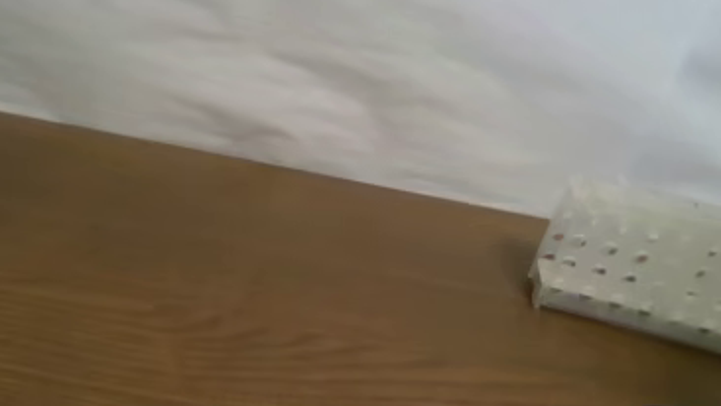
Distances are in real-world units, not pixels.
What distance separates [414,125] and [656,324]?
268 millimetres

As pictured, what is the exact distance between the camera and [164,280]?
16.76 inches

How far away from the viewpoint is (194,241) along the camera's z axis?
480 millimetres

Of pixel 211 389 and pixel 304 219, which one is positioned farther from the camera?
pixel 304 219

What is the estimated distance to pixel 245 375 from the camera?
14.27 inches

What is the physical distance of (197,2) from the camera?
0.57m

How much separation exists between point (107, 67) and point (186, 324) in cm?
31.7

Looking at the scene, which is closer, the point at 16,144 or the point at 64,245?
the point at 64,245

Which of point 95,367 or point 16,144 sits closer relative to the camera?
point 95,367

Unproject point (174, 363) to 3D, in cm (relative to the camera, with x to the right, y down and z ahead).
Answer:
(-10.8, 9.3, 35.6)

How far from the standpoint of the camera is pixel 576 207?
18.97 inches

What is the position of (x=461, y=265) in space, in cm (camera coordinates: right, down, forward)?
(8.2, 5.2, 54.5)

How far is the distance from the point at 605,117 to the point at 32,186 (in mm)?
515

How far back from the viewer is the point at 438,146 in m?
0.64

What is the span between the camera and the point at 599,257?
0.49 meters

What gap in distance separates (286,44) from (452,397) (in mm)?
352

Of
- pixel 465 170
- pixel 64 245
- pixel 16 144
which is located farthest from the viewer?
pixel 465 170

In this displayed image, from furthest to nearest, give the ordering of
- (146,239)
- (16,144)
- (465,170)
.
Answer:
(465,170) > (16,144) > (146,239)

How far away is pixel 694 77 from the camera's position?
622 millimetres

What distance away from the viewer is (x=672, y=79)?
0.62 metres

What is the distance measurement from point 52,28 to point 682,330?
58.8 centimetres

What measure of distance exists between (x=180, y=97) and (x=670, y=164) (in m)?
0.47

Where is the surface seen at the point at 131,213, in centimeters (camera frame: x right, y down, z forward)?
(-18.5, 0.8, 49.4)
